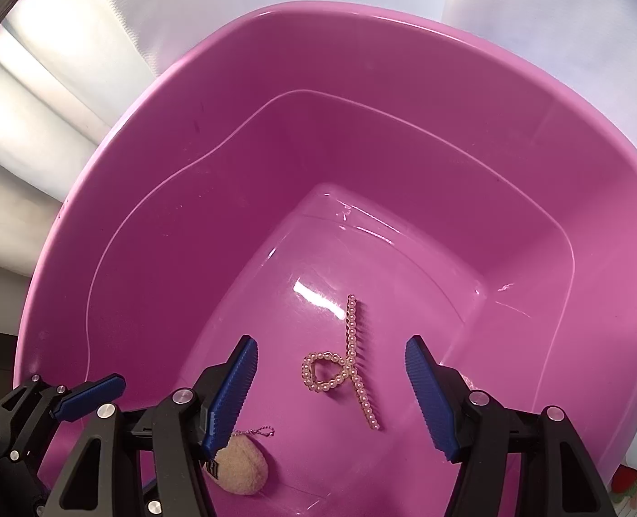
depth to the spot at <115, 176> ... 11.8 centimetres.
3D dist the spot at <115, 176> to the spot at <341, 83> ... 13.9 centimetres.
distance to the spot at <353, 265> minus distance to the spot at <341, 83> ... 10.7 centimetres.
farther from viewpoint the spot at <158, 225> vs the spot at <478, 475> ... The spot at <158, 225>.
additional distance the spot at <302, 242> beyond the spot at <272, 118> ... 8.6 centimetres.
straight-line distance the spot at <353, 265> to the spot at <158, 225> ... 16.7 centimetres.
